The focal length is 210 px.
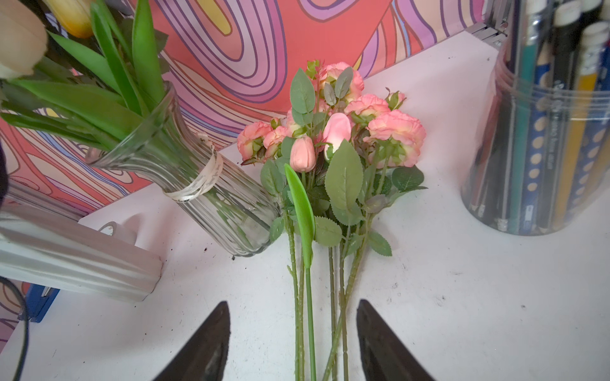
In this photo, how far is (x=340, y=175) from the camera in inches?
9.27

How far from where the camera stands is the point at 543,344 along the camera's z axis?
165mm

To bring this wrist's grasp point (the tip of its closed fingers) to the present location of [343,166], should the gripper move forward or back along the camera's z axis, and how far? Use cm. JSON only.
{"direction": "forward", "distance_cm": 13.9}

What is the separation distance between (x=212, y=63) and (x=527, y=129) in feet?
1.58

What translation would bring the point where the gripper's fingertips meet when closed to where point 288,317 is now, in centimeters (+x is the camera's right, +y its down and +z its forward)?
(-0.8, 9.4, 16.2)

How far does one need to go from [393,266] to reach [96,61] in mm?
324

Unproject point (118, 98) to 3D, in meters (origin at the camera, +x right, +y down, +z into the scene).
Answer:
(-0.141, -0.069, 0.171)

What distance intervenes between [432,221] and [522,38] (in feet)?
0.59

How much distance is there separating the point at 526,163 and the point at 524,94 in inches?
1.89

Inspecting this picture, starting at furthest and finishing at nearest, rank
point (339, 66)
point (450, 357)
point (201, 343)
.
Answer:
point (339, 66) > point (450, 357) > point (201, 343)

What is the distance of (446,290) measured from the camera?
0.680ft

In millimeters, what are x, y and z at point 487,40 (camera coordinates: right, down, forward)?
(341, -247, 376)

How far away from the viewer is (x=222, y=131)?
544mm

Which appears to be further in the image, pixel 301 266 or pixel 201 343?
pixel 301 266

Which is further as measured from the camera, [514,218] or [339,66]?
[339,66]

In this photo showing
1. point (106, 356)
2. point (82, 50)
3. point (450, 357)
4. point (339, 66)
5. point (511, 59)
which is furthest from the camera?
point (106, 356)

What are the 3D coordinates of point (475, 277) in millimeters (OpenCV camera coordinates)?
(173, 77, 203)

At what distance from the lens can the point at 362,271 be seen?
25.0cm

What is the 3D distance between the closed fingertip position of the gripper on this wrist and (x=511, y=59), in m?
0.17

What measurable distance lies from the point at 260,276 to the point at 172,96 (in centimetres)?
23.2

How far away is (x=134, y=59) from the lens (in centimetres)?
17.2

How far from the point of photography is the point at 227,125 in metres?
0.53

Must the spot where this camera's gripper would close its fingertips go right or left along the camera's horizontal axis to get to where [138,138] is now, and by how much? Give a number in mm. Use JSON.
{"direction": "left", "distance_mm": 127}

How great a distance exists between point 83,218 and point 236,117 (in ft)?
2.07

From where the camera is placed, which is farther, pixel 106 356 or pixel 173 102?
pixel 106 356

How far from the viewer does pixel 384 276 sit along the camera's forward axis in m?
0.24

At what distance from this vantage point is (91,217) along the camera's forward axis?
26.21 inches
